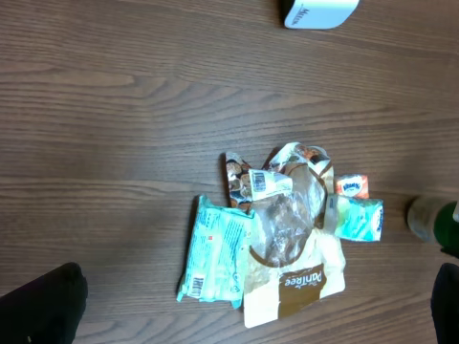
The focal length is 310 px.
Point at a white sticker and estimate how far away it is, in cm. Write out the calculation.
Position in the image: (272, 182)
Edge pixels: (251, 185), (292, 180)
Span in pixels = √((292 - 251)² + (185 - 180)²) = 41 px
Real span ≈ 5.0 cm
Distance from the camera = focal length · real span / span in pixels = 310 · 5.0 / 41 = 37.8 cm
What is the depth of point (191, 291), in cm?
35.7
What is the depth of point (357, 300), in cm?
44.4
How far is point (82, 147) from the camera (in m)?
0.345
